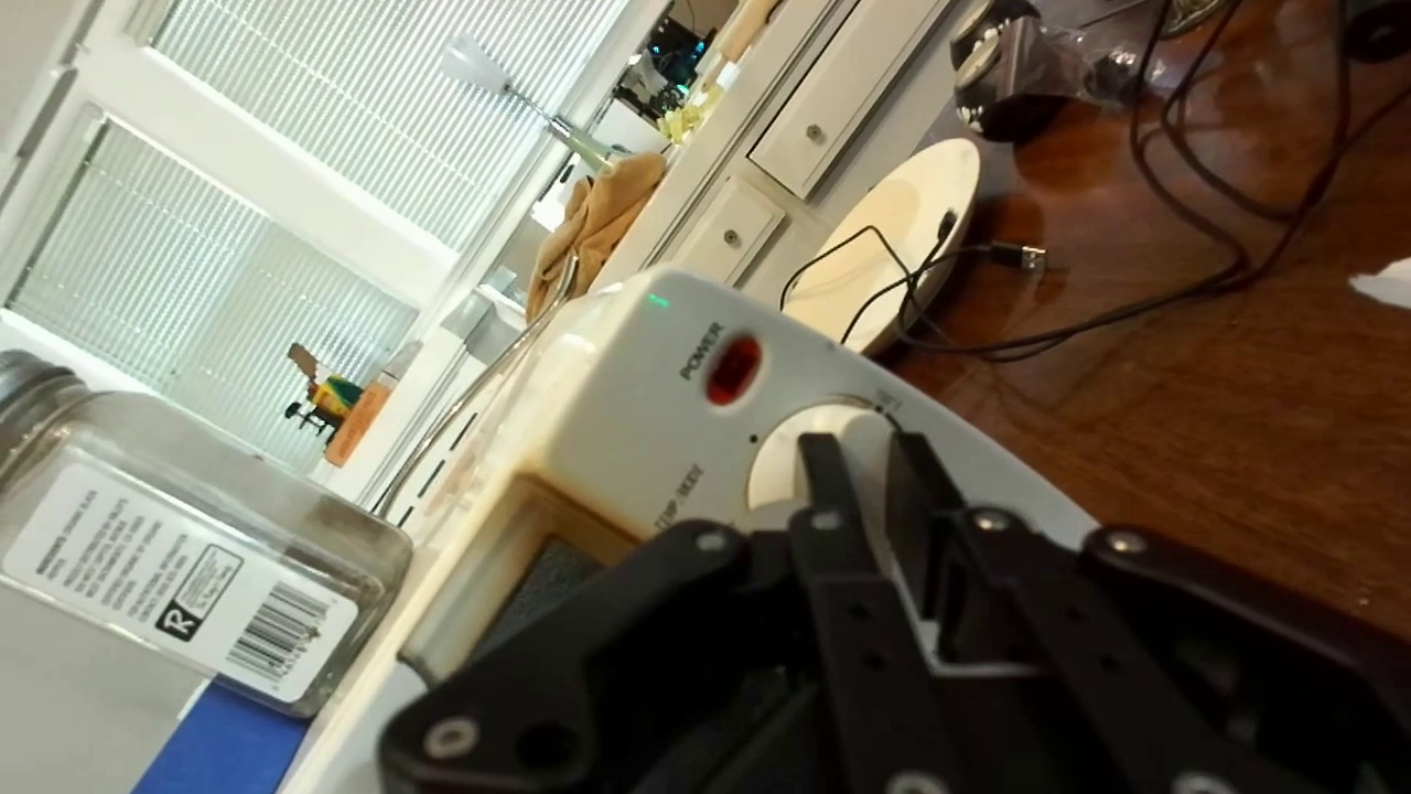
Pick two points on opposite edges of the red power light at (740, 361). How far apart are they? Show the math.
True size ~ 1.8 cm
Edge pixels: (711, 402), (757, 339)
Apparent size = sqrt((757 - 711)**2 + (402 - 339)**2) = 78 px
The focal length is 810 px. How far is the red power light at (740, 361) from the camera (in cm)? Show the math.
Distance = focal length * true size / apparent size = 810 * 1.8 / 78 = 18.7 cm
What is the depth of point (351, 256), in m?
1.926
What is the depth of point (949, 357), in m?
0.468
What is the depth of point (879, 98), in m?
1.588
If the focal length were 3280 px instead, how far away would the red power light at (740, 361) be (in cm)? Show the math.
Distance = focal length * true size / apparent size = 3280 * 1.8 / 78 = 75.7 cm
